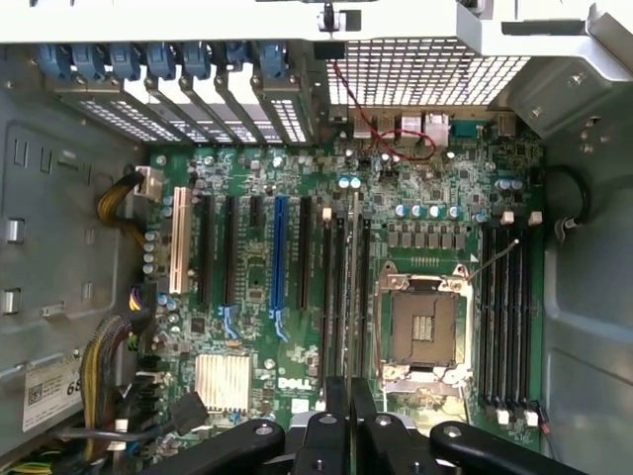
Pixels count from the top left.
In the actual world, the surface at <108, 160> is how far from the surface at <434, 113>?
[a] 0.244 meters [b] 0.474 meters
[a] 0.244 meters
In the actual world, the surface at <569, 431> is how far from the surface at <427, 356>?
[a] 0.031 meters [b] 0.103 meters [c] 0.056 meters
[b] 0.103 meters
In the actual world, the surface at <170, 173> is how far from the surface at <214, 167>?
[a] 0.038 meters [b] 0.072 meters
[a] 0.038 meters
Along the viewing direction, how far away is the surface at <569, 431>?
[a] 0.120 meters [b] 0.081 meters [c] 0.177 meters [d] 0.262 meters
[d] 0.262 meters
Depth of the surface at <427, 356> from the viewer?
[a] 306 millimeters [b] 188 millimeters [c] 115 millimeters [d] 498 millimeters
[a] 306 millimeters
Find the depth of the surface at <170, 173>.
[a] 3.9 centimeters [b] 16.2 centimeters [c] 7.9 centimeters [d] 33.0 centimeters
[d] 33.0 centimeters
